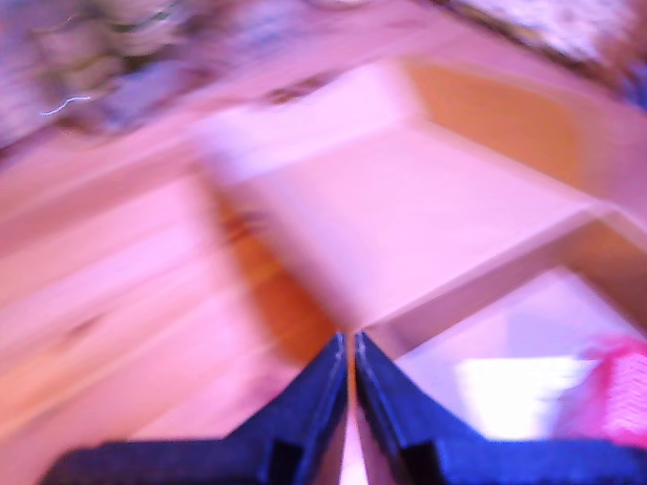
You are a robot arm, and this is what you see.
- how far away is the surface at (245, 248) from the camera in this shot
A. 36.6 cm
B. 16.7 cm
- A. 36.6 cm
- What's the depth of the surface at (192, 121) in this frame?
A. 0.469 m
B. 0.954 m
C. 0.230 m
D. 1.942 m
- A. 0.469 m
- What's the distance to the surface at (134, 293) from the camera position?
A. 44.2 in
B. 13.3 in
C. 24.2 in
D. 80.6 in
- B. 13.3 in
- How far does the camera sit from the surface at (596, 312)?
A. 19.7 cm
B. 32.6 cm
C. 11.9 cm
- B. 32.6 cm
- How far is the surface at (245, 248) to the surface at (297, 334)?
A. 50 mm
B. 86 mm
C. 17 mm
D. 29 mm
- B. 86 mm
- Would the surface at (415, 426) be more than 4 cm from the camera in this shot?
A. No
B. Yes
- B. Yes
